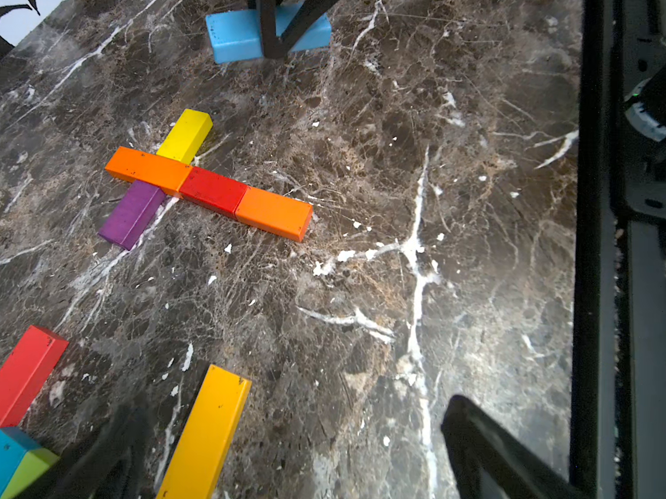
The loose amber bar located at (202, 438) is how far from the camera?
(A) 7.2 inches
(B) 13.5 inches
(A)
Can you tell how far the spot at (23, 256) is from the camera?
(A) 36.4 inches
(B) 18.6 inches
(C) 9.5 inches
(C)
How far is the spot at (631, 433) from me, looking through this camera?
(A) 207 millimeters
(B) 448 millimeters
(A)
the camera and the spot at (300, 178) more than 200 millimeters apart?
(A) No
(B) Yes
(B)
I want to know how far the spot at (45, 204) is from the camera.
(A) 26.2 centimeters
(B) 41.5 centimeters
(A)
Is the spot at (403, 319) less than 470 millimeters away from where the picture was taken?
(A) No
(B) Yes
(B)
